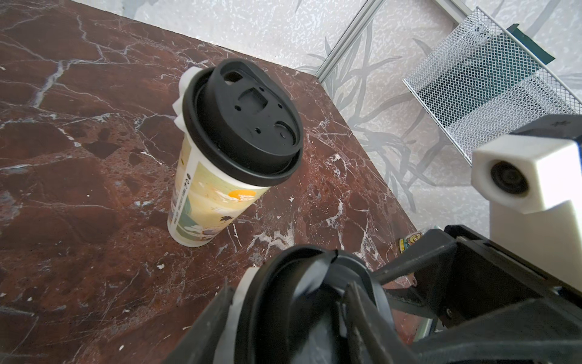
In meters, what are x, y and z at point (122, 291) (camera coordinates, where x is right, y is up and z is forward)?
(-0.157, -0.097, 0.191)

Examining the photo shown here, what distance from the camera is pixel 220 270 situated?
0.248m

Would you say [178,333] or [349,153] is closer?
[178,333]

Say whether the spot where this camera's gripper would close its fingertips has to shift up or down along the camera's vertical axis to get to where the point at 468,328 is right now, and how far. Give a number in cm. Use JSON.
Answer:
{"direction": "down", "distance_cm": 1.9}

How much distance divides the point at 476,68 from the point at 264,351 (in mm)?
653

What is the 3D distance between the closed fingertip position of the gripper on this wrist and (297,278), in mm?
15

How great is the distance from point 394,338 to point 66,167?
0.310 m

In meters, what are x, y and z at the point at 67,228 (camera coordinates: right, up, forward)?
(-0.209, -0.041, 0.191)

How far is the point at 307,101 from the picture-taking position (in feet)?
2.036

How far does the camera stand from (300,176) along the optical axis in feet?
1.388

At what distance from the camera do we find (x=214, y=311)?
7.6 centimetres

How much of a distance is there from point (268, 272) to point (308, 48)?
2.474ft

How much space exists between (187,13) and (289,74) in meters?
0.297

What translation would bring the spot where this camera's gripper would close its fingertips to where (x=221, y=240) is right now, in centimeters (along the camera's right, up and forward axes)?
(-8.9, -2.3, 17.1)

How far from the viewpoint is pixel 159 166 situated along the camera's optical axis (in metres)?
0.268

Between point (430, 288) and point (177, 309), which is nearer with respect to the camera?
point (430, 288)

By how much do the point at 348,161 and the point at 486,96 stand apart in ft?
1.073

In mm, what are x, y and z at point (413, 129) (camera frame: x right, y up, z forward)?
(387, 153, 641)

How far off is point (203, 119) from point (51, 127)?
0.235 m

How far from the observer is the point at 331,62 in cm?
76.2

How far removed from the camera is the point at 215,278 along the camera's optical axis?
241mm

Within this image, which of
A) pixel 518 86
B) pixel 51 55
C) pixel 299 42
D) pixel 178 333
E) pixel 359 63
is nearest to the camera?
pixel 178 333

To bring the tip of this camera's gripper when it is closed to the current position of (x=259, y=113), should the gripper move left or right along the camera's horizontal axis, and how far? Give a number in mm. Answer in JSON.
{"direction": "left", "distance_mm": 20}

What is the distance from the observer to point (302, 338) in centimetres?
7.5

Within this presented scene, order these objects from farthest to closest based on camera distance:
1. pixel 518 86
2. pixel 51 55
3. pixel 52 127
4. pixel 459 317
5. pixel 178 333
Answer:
pixel 518 86, pixel 51 55, pixel 52 127, pixel 178 333, pixel 459 317

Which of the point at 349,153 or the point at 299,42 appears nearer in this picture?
the point at 349,153

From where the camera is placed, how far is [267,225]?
1.043 feet
